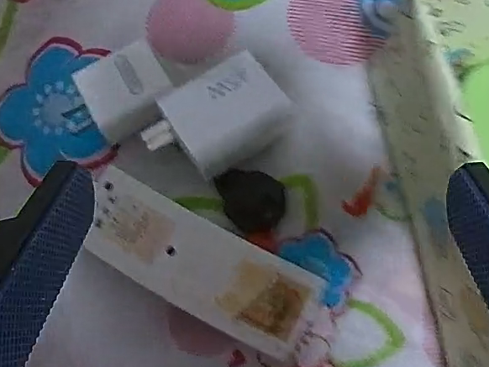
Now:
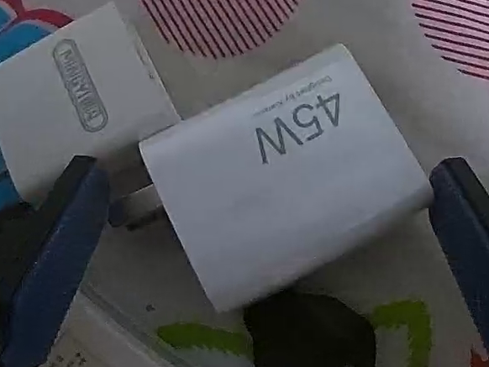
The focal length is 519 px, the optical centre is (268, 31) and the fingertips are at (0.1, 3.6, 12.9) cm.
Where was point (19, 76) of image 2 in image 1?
[97, 73]
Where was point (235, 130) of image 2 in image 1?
[199, 88]
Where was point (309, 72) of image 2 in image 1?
[231, 62]
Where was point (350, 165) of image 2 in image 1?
[255, 101]
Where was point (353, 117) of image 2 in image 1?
[253, 79]
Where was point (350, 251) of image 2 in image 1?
[264, 145]
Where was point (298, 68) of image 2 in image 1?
[226, 61]
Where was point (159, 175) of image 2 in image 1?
[168, 111]
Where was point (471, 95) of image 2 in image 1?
[326, 71]
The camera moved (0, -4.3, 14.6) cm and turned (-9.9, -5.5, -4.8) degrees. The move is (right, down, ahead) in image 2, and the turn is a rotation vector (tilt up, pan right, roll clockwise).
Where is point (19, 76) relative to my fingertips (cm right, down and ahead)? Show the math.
In image 1: (97, 73)
Lens distortion: large, but it has little effect on this depth
Corrected for the turn = (97, 73) rotated by (9.9, 5.5, 4.8) degrees = (151, -29)
Parallax in x = 151 - 19 = 132 px
Pixels from centre = 151 - 268 = -117 px
Depth = (focal length * move right - pixels from centre * move ahead) / parallax = (519 * 0 - (-117) * 14.6) / 132 = (0 - (-1708.2)) / 132 = 1708.2 / 132 = 12.9 cm
Right of the camera: about -6.7 cm
Down from the camera: about 1.3 cm
Offset = (right, down, depth) - fingertips = (-6.7, 1.3, 12.9) - (0.1, 3.6, 12.9) = (-6.8, -2.3, 0.0) cm
If I closed now, would that point be between the fingertips? no
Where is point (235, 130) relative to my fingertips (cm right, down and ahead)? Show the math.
In image 1: (199, 88)
Lens distortion: small
Corrected for the turn = (199, 88) rotated by (9.9, 5.5, 4.8) degrees = (249, -6)
Parallax in y = -6 - 130 = -136 px
Pixels from centre = -6 - 31 = -37 px
Depth = (focal length * move down - pixels from centre * move ahead) / parallax = (519 * (-4.3) - (-37) * 14.6) / (-136) = (-2231.7 - (-540.2)) / (-136) = -1691.5 / (-136) = 12.4 cm
Right of the camera = (x - centre x) * depth / focal length = (235 - 268) * 12.4 / 519 = -0.8 cm
Down from the camera = (y - centre y) * depth / focal length = (130 - 31) * 12.4 / 519 = 2.4 cm
Offset = (right, down, depth) - fingertips = (-0.8, 2.4, 12.4) - (0.1, 3.6, 12.9) = (-0.9, -1.2, -0.5) cm
If I closed now, would that point be between the fingertips? maybe
